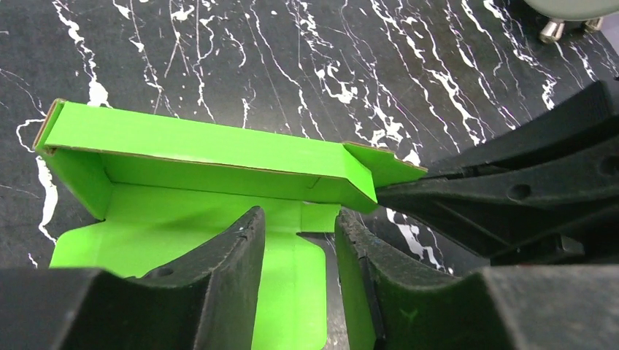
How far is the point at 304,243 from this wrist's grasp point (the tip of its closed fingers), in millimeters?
74

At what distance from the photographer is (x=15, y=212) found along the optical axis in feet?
0.57

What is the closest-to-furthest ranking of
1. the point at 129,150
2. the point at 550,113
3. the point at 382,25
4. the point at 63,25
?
the point at 129,150, the point at 550,113, the point at 63,25, the point at 382,25

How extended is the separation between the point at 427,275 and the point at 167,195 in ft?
0.56

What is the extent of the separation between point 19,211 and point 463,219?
250mm

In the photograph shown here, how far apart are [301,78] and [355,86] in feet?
0.17

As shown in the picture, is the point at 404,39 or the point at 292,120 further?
the point at 404,39

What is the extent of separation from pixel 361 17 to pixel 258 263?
0.963ft

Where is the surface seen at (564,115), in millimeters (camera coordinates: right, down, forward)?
(118, -28, 141)

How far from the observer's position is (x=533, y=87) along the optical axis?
0.39m

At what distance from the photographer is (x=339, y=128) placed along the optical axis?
26.6 cm

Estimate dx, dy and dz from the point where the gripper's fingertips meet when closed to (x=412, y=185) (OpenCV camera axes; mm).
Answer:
(65, -13, 31)

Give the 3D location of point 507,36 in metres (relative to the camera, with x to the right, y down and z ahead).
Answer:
(0.268, -0.186, 0.409)

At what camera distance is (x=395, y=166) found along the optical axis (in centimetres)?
17.1

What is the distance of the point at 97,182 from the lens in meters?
0.17

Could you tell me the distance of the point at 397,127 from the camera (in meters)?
0.29

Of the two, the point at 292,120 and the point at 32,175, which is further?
the point at 292,120

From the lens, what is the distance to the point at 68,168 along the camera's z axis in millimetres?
133

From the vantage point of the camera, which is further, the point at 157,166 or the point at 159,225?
the point at 159,225

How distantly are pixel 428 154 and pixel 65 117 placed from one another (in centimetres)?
26.6

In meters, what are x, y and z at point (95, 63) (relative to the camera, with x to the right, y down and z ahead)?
(-0.146, -0.080, 0.218)

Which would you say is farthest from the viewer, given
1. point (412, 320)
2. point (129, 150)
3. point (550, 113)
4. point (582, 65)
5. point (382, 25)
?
point (582, 65)

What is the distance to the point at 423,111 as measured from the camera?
1.007ft

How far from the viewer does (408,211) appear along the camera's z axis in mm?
198

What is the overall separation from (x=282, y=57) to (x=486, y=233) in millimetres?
206

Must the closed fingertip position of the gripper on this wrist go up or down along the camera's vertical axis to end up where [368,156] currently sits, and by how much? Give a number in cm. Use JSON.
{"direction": "up", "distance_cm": 2.9}

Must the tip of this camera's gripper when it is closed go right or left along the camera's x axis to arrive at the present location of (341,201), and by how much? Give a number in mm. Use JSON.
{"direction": "right", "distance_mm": 29}
